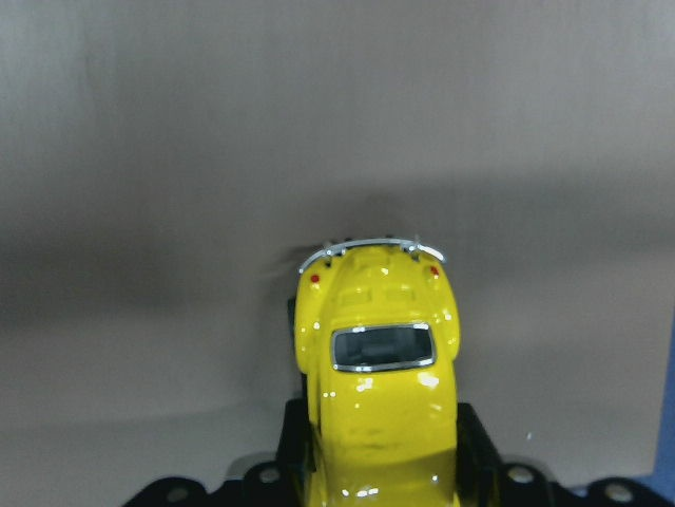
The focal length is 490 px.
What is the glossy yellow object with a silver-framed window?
A toy car
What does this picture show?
It shows a yellow toy car between black gripper fingers, seen from above over a grey surface.
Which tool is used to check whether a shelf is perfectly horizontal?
A spirit level
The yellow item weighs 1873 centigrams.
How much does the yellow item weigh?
1873 centigrams
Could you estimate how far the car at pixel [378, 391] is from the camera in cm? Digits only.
12.5
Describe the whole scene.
A shiny yellow toy car with a rounded body sits between the black fingers of a gripper at the bottom of the view. Beneath it is a plain grey surface with soft shadows. A bit of blue shows at the lower right edge.
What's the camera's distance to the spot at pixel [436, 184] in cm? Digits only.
14.7
